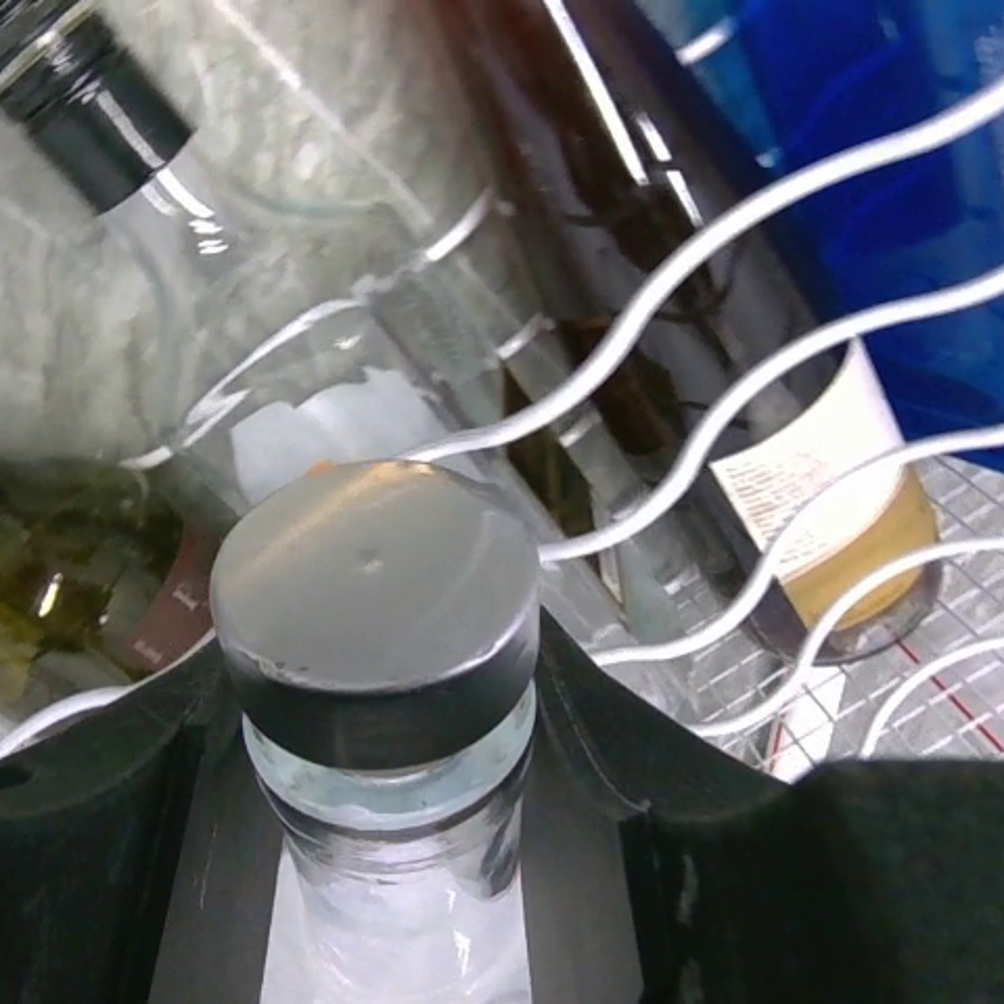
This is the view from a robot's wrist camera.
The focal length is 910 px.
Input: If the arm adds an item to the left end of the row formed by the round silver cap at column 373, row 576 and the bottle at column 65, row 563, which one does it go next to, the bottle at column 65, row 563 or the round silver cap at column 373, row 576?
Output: the bottle
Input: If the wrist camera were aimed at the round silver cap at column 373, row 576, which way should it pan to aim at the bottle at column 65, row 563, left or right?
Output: left
